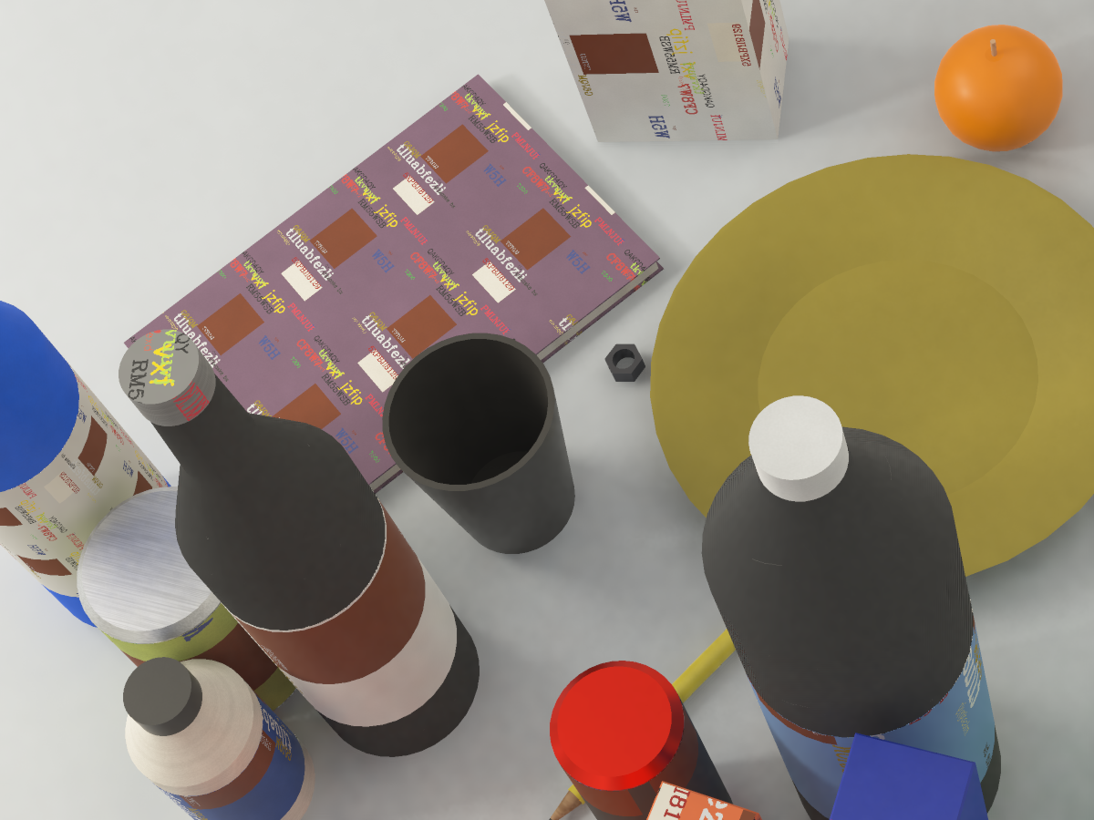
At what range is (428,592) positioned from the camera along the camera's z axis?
1020 millimetres

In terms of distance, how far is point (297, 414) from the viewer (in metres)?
1.168

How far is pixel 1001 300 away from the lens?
3.659 feet

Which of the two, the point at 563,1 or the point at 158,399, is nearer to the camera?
the point at 158,399

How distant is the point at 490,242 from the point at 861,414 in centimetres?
21.0

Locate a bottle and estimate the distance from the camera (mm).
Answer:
(847, 599), 793 mm

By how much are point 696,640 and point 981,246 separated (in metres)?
0.232

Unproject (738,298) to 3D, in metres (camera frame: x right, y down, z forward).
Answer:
(0.091, -0.053, 1.139)

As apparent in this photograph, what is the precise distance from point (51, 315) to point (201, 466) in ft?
1.299

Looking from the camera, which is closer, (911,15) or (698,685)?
(698,685)

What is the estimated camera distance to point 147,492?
41.32 inches

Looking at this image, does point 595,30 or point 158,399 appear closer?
point 158,399

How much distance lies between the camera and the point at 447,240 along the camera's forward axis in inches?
47.05

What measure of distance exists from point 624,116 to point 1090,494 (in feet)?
1.009

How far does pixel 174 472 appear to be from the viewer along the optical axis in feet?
3.876

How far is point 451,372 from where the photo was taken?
1.083 metres

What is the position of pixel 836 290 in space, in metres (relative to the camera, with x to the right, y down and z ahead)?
(0.137, -0.057, 1.138)

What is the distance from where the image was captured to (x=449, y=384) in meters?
1.089
